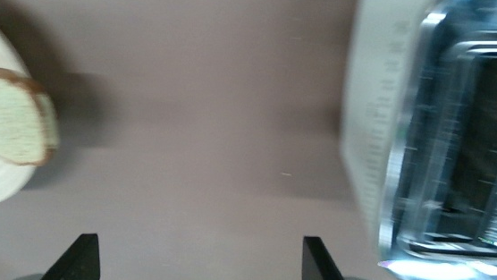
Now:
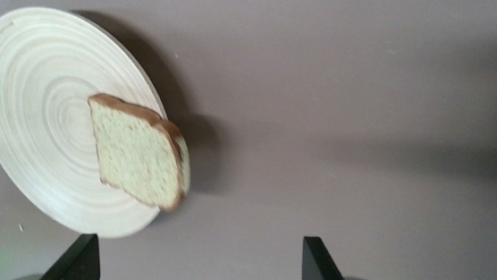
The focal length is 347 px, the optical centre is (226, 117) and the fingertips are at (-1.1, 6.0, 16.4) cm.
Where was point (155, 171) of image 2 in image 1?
[21, 129]
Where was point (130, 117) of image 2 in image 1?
out of view
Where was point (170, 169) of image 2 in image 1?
[34, 124]
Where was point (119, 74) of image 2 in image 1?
out of view
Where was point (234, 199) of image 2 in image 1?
[120, 149]
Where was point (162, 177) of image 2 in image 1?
[27, 134]
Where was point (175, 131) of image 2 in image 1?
[38, 87]
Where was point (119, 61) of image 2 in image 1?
out of view
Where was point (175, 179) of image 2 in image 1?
[40, 133]
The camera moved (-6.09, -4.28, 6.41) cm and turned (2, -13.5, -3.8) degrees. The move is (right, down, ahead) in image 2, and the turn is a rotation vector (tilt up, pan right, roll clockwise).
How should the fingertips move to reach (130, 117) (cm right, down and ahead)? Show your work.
Same point in image 1: out of view, so can't triangulate
Estimated depth ~ 36.7 cm
Right of the camera = (x - centre x) * depth / focal length = (130 - 226) * 36.7 / 347 = -10.2 cm
Down from the camera = (y - centre y) * depth / focal length = (117 - 117) * 36.7 / 347 = 0.0 cm
From the fingertips = (right, down, depth) - fingertips = (-10.2, 0.0, 36.7) - (-1.1, 6.0, 16.4) = (-9.1, -6.0, 20.3) cm
Between the fingers? no
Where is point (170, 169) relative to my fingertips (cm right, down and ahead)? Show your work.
Same point in image 1: (34, 124)
Lens distortion: small
With the camera's turn undone = (34, 124) rotated by (-2, 13.5, 3.8) degrees = (130, 126)
Shift in y = 126 - 169 = -43 px
Pixels from centre = 126 - 117 = 9 px
Depth = (focal length * move down - pixels from centre * move ahead) / shift = (347 * (-4.28) - 9 * 6.41) / (-43) = (-1485.16 - 57.69) / (-43) = -1542.85 / (-43) = 35.9 cm
Right of the camera = (x - centre x) * depth / focal length = (170 - 226) * 35.9 / 347 = -5.8 cm
Down from the camera = (y - centre y) * depth / focal length = (169 - 117) * 35.9 / 347 = 5.4 cm
From the fingertips = (right, down, depth) - fingertips = (-5.8, 5.4, 35.9) - (-1.1, 6.0, 16.4) = (-4.7, -0.6, 19.5) cm
Between the fingers? no
